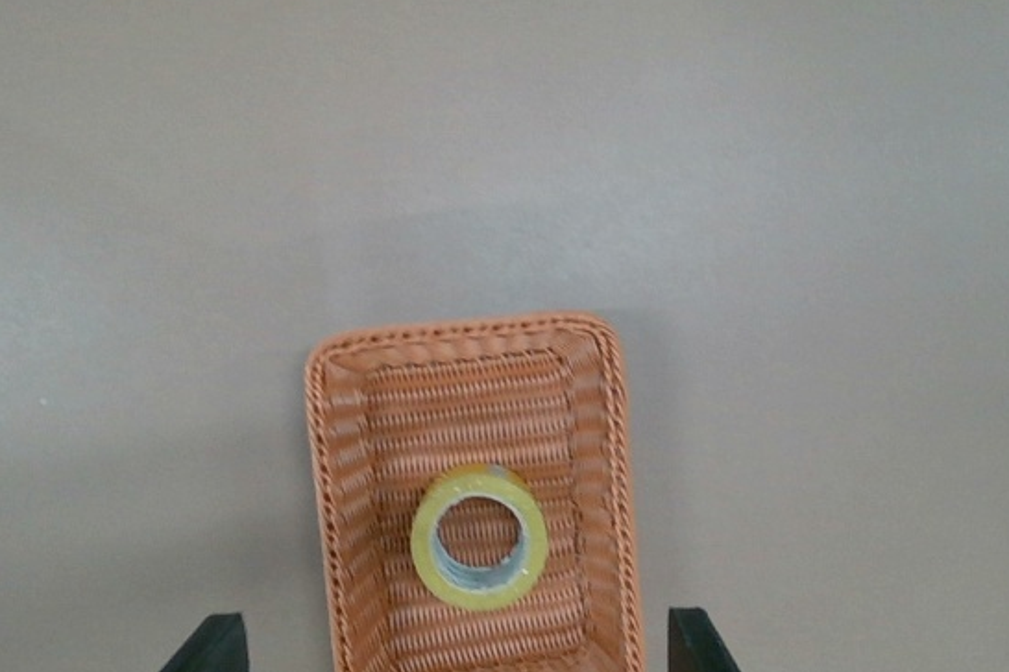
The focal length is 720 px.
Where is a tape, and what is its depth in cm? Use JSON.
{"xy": [466, 586], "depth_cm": 58.0}
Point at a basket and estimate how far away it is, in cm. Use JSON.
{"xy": [514, 392], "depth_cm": 60.0}
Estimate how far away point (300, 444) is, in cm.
60.1
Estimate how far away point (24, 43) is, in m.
0.565
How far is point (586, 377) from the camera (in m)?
0.575
